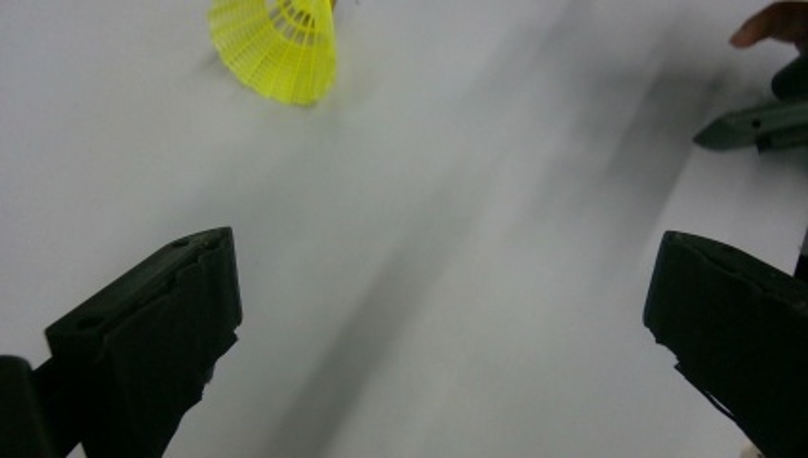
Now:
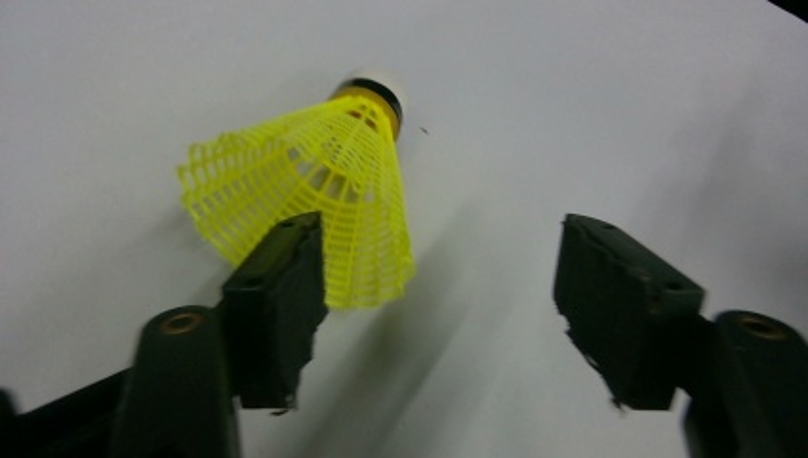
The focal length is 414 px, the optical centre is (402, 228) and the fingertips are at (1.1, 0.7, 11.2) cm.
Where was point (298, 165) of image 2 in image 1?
[276, 23]
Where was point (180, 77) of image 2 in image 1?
out of view
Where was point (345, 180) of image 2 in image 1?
[305, 33]
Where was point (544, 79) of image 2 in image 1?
out of view
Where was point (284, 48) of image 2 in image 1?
out of view
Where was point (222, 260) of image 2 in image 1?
[237, 81]
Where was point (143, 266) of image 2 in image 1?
[193, 89]
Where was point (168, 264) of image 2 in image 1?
[206, 87]
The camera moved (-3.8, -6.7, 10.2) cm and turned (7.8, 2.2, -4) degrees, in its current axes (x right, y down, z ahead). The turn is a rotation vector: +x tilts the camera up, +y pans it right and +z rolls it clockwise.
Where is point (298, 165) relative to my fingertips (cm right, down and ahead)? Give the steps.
Match in image 1: (276, 23)
Lens distortion: small
Without the rotation = (276, 23) rotated by (-7.8, -2.2, 4) degrees = (278, 79)
Parallax in y = 79 - 165 = -86 px
Pixels from centre = 79 - 228 = -149 px
Depth = (focal length * move down - pixels from centre * move ahead) / parallax = (414 * (-6.7) - (-149) * 10.2) / (-86) = (-2773.8 - (-1519.8)) / (-86) = -1254 / (-86) = 14.6 cm
Right of the camera = (x - centre x) * depth / focal length = (298 - 402) * 14.6 / 414 = -3.7 cm
Down from the camera = (y - centre y) * depth / focal length = (165 - 228) * 14.6 / 414 = -2.2 cm
From the fingertips = (right, down, depth) - fingertips = (-3.7, -2.2, 14.6) - (1.1, 0.7, 11.2) = (-4.8, -2.9, 3.4) cm
Between the fingers? no
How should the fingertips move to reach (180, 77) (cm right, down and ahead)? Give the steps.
Match in image 1: out of view, so can't triangulate
Depth ~ 15.2 cm
Right of the camera = (x - centre x) * depth / focal length = (180 - 402) * 15.2 / 414 = -8.2 cm
Down from the camera = (y - centre y) * depth / focal length = (77 - 228) * 15.2 / 414 = -5.5 cm
From the fingertips = (right, down, depth) - fingertips = (-8.2, -5.5, 15.2) - (1.1, 0.7, 11.2) = (-9.3, -6.2, 4.0) cm
Between the fingers? no
